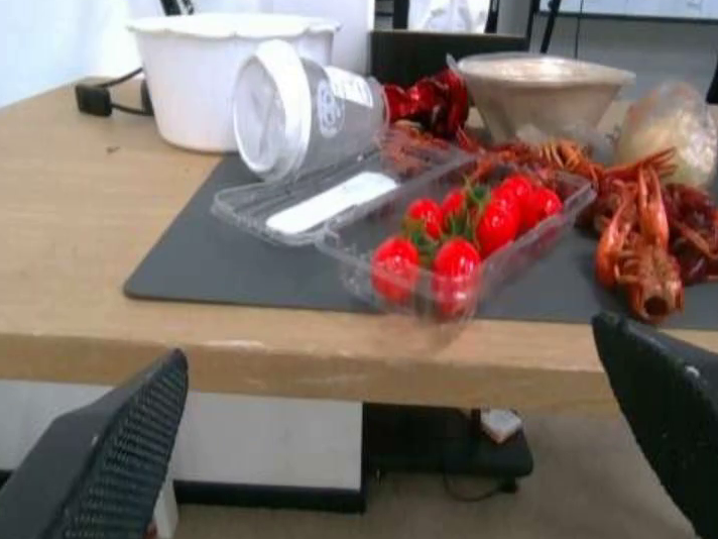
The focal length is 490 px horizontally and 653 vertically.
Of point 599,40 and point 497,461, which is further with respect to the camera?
point 599,40

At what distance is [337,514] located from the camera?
3.616 ft

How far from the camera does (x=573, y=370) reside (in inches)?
9.13

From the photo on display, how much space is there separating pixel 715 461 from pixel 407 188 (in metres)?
0.264

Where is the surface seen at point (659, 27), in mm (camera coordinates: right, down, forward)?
(1613, -969, 2695)

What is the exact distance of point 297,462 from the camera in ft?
3.526

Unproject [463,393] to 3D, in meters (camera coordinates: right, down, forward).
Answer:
(0.052, 0.046, 0.238)

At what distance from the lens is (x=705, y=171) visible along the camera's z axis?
40.7 cm

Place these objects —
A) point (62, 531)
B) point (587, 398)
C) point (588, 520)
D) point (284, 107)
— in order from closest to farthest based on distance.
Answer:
point (62, 531), point (587, 398), point (284, 107), point (588, 520)

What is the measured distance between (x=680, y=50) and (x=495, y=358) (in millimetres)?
3156

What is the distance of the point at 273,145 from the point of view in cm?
39.2

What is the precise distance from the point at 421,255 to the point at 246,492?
940 mm

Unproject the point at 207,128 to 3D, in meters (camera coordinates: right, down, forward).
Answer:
(-0.145, -0.101, 0.474)

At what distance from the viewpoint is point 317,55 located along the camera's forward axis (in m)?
0.483

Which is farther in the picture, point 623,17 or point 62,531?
point 623,17

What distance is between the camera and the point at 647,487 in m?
1.224

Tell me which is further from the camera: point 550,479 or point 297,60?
point 550,479

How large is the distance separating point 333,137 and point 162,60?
17.9cm

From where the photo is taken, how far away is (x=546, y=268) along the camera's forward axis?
1.018 ft

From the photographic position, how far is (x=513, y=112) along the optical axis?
0.471m

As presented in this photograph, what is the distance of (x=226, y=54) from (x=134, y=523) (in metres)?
0.399

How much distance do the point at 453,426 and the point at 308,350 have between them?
1.072m

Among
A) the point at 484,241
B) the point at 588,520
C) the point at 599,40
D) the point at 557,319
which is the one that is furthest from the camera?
the point at 599,40
